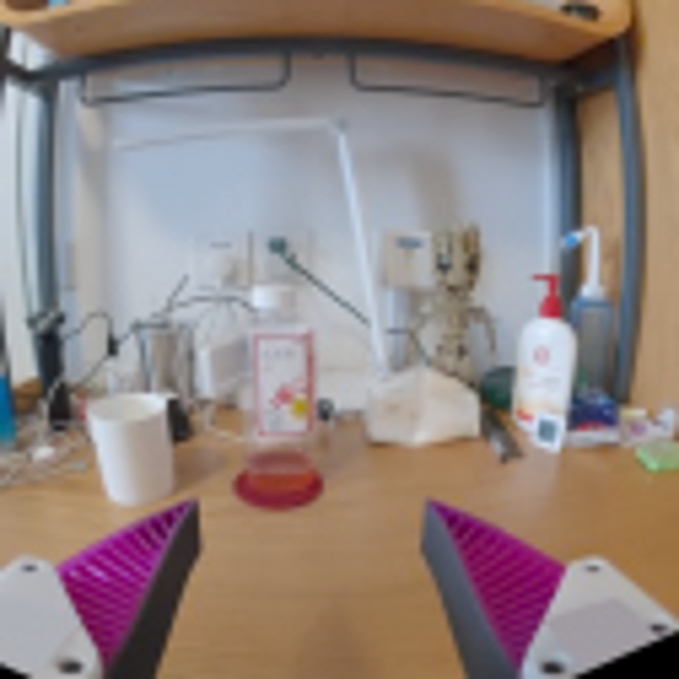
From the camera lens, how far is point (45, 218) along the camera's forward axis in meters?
0.603

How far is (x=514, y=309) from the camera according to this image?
75.8 centimetres

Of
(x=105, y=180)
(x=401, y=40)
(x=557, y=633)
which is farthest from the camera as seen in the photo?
(x=105, y=180)

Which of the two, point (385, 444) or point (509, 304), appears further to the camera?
point (509, 304)

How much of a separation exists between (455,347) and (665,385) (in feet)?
0.993

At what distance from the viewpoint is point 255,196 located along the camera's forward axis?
67.4 centimetres

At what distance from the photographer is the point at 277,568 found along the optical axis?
323 millimetres

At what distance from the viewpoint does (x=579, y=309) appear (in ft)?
1.977

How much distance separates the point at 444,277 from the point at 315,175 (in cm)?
25.5

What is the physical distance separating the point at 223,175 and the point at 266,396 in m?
0.405

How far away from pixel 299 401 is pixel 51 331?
33.7 centimetres

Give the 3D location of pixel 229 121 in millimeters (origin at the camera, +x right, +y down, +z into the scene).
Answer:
(-163, -329, 644)

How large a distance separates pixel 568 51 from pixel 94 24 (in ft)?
2.000

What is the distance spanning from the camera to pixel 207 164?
0.655 metres

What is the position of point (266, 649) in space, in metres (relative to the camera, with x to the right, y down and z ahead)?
(-0.041, 0.191, 0.241)

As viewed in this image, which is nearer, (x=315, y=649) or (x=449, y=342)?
(x=315, y=649)

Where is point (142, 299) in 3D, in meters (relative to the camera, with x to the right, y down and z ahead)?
(-0.304, -0.062, 0.687)

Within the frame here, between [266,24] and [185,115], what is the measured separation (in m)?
0.221

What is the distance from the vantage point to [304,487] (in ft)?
1.431

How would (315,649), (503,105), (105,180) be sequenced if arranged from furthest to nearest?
1. (503,105)
2. (105,180)
3. (315,649)

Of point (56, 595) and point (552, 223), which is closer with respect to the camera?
point (56, 595)

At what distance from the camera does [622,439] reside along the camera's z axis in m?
0.484

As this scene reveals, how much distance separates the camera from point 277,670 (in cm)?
22.4
